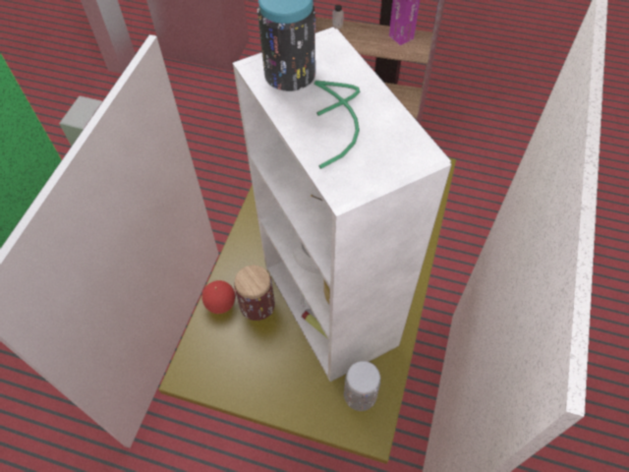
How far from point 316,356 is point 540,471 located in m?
1.217

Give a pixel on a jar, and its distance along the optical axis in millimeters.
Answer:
(362, 385), 1143 millimeters

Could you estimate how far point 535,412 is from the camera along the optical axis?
0.823m

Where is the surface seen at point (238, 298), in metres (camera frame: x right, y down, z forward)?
(-0.167, 0.137, 1.286)

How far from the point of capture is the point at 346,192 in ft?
2.503

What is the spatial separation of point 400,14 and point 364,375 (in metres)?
1.579

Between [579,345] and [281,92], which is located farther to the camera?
[281,92]

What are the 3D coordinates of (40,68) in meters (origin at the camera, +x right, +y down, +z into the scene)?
(-1.493, -0.914, 3.191)

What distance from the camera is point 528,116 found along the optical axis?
296.0cm

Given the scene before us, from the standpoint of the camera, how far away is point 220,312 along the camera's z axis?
1327mm

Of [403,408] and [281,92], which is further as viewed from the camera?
[403,408]

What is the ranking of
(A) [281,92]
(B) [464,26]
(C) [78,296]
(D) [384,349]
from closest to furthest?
(A) [281,92], (D) [384,349], (C) [78,296], (B) [464,26]

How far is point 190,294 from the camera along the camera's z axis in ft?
7.599

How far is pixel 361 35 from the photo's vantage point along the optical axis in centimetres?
237.6

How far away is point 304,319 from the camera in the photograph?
4.362 feet

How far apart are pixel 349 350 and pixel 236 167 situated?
1774 millimetres

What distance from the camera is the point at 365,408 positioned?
1220 mm

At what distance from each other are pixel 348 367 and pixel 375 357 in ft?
0.257
